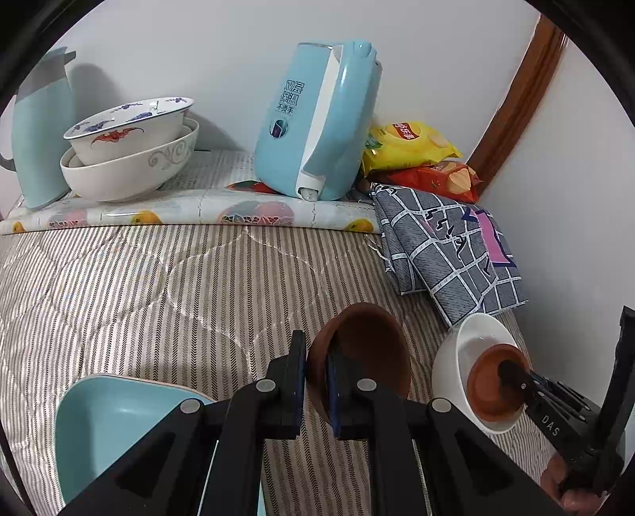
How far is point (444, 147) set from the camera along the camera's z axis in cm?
31.1

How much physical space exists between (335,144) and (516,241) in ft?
1.592

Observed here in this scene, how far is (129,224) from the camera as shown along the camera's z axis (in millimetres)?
211

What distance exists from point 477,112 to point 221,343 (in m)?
0.626

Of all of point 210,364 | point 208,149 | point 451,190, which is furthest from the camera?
point 208,149

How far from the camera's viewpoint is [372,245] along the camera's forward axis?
299 mm

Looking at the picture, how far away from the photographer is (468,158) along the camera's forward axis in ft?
1.521

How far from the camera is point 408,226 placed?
0.802ft

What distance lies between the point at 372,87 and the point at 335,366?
0.286 metres

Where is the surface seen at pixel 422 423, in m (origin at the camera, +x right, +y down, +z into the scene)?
(0.035, 0.047, 0.062)

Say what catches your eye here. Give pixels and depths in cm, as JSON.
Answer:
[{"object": "small brown bowl", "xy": [369, 349], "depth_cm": 13.4}, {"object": "white bowl", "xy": [452, 356], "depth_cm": 16.7}, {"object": "striped bed cover", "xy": [138, 286], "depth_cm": 18.3}]

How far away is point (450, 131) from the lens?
0.398m

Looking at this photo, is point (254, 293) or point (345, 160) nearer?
point (254, 293)

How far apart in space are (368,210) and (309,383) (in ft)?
0.770

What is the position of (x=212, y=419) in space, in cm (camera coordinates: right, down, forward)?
(-3.2, 4.6, 6.4)

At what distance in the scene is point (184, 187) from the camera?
0.886 feet

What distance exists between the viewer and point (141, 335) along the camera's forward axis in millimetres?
160

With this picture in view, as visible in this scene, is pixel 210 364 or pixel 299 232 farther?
pixel 299 232
